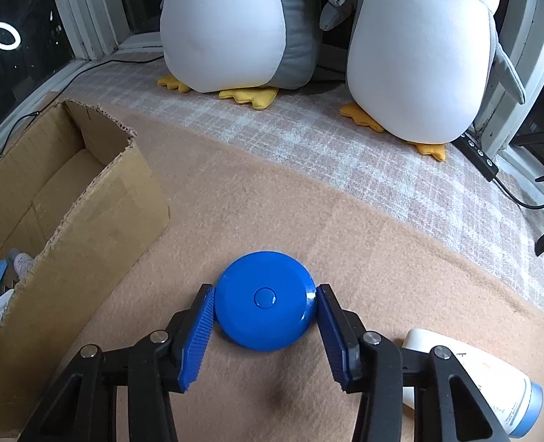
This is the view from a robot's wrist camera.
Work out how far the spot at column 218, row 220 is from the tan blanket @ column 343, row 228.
7.7 centimetres
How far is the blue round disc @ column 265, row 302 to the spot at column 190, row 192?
9.3 centimetres
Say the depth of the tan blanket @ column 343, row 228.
14.6 centimetres
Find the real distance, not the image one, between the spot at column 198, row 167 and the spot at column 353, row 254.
12.1 centimetres
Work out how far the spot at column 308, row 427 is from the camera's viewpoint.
8.9 centimetres
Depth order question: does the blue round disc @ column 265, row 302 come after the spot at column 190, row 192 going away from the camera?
no
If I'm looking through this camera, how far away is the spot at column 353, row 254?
13.7 centimetres
